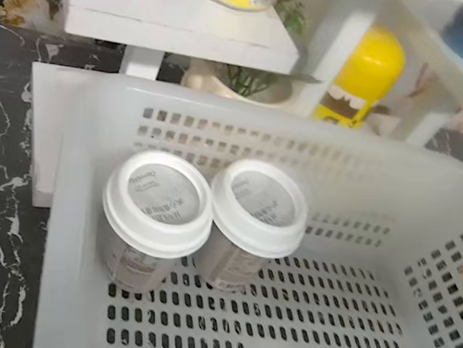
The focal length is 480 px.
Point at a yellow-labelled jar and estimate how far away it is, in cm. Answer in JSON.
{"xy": [371, 73], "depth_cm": 42.9}
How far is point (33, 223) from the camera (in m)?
0.361
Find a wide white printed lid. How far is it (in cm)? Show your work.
Pixel: (156, 195)
Endpoints: (108, 178), (209, 229)
Size in pixels = sqrt((209 - 108)^2 + (229 - 178)^2) = 113 px
True size ≈ 6.8 cm
Distance from the camera = focal length * true size / size in pixels = 480 * 6.8 / 113 = 28.9 cm
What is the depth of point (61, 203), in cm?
25.3
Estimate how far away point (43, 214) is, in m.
0.369
